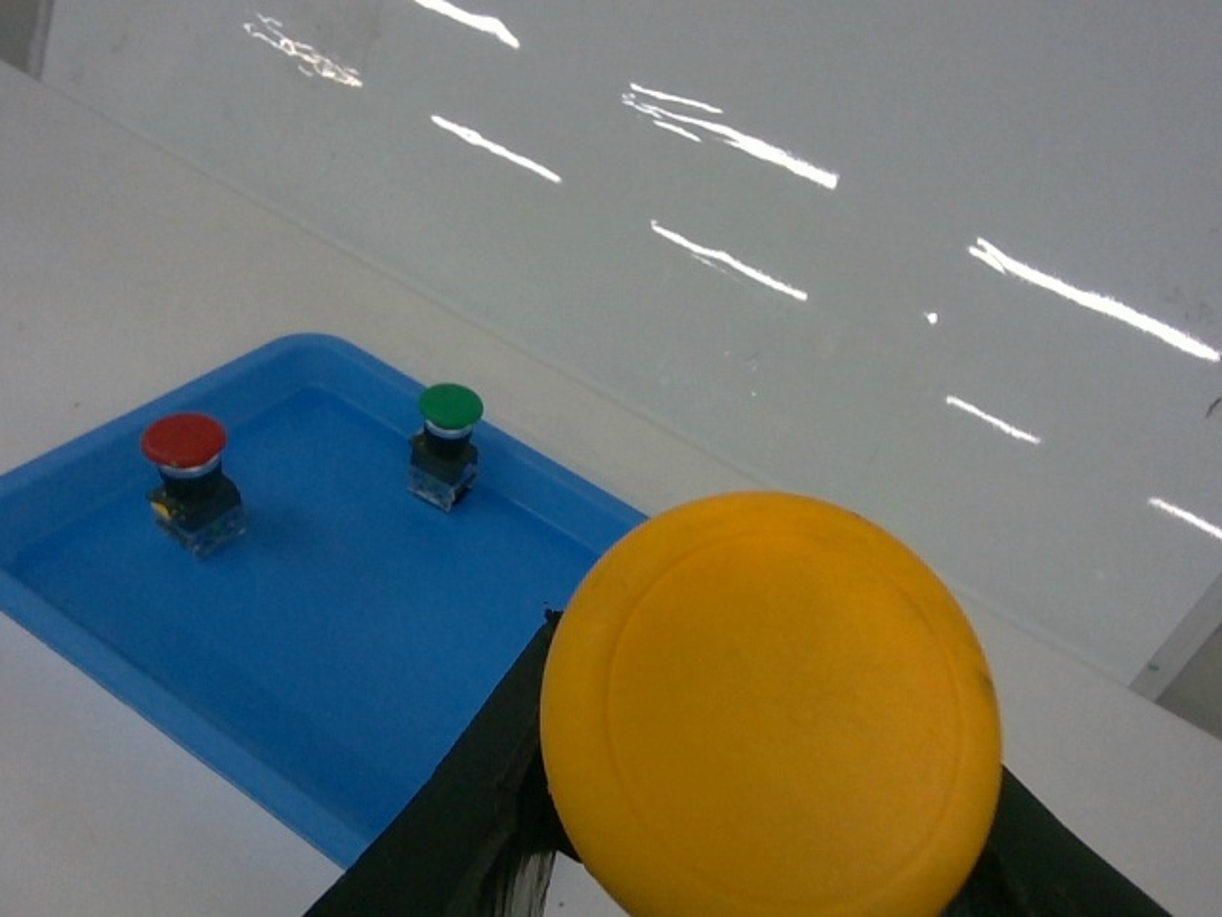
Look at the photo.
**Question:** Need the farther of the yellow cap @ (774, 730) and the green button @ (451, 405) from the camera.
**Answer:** The green button sits farther back.

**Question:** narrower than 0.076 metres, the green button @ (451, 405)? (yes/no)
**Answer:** Yes.

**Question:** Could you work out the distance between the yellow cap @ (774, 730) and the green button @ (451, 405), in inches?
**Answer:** I get 15.8 inches.

